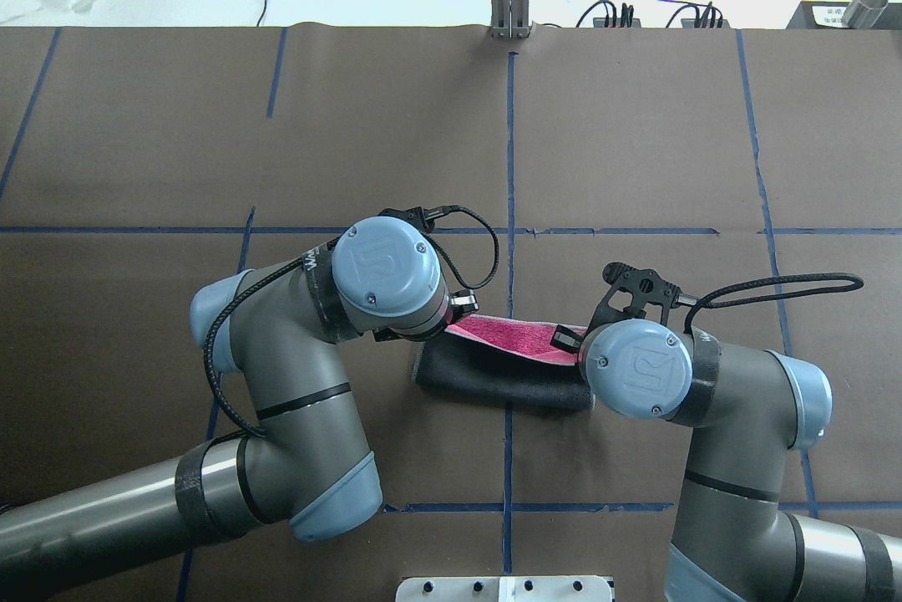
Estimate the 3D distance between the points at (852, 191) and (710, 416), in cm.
65.2
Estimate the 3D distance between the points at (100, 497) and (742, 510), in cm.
49.1
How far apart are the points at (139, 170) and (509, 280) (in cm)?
62.1
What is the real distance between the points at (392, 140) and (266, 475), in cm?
64.2
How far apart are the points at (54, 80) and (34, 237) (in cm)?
29.7
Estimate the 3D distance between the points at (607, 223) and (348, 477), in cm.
57.9
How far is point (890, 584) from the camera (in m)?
0.440
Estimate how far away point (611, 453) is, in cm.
78.5
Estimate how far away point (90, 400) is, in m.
0.796
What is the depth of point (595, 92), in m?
0.987
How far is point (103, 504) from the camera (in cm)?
44.2
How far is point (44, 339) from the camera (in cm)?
82.8
